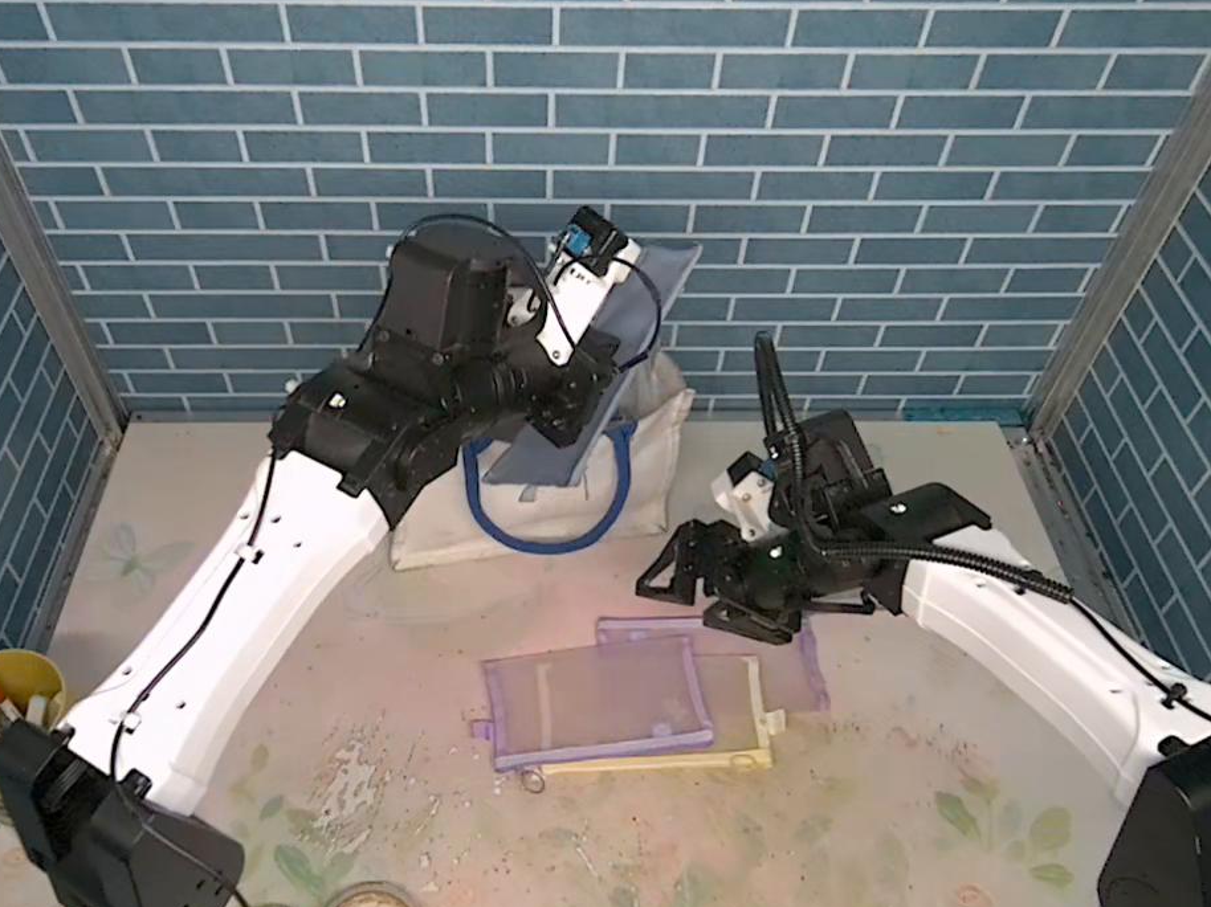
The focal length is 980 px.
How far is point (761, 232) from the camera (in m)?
1.060
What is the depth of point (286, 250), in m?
1.077
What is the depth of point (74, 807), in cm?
49.8
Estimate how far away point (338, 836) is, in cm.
89.4
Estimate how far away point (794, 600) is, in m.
0.738
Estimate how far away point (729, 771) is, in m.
0.934
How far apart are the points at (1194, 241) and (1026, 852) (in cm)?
64.1
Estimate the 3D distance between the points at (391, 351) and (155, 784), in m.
0.255
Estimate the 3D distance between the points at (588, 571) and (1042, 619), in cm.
57.9
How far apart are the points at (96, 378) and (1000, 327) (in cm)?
109.9
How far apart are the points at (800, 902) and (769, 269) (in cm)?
66.3
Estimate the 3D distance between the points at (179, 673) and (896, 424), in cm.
105.1
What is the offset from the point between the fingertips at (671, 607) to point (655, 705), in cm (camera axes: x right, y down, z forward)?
0.0, 11.0, 12.1
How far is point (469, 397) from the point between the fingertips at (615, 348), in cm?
18.1
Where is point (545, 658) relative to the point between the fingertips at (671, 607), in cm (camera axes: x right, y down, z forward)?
-10.9, 7.0, 16.2
